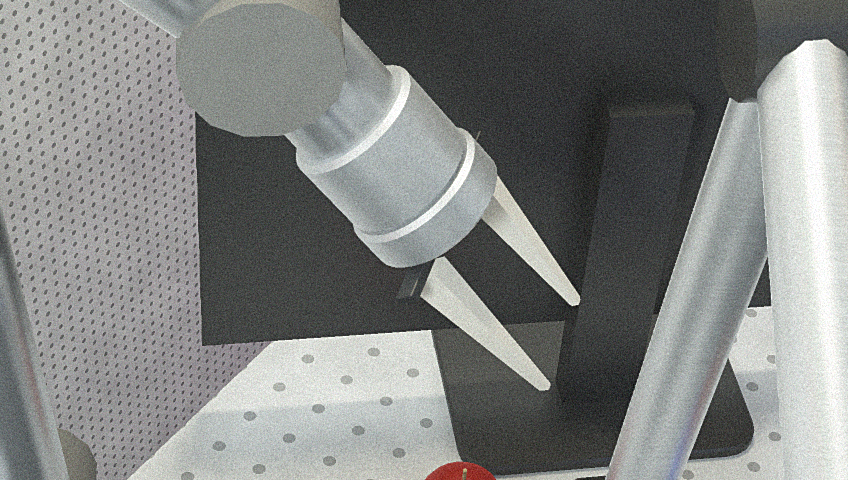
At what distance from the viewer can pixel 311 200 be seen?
1.186 m

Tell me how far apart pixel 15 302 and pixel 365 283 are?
37.0cm

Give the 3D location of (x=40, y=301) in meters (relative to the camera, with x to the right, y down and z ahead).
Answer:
(-0.327, 0.053, 1.545)

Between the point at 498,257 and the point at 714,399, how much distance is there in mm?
215

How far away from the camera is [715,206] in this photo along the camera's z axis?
86.7 cm

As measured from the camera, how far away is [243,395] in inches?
52.20

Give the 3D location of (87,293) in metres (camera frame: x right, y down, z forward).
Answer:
(-0.298, 0.047, 1.604)

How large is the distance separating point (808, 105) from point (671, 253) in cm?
52.8

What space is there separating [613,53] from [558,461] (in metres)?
0.311

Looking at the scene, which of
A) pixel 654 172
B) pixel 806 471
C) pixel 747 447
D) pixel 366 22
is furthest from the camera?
pixel 747 447

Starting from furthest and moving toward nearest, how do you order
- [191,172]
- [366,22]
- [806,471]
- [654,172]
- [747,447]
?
1. [191,172]
2. [747,447]
3. [654,172]
4. [366,22]
5. [806,471]

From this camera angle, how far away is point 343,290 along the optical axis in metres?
1.247

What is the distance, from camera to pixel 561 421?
1.313m

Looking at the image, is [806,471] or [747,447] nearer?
[806,471]

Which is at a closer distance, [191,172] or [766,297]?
[766,297]

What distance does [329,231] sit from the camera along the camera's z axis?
1.207 m

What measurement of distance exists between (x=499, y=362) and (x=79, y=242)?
1.371 feet

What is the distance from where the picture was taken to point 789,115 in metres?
0.750

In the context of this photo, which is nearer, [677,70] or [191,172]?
[677,70]

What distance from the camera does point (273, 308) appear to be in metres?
1.248

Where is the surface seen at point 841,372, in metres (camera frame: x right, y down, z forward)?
(0.158, 0.050, 0.685)

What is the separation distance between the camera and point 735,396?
4.403 ft

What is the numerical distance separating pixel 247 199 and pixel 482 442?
260 mm
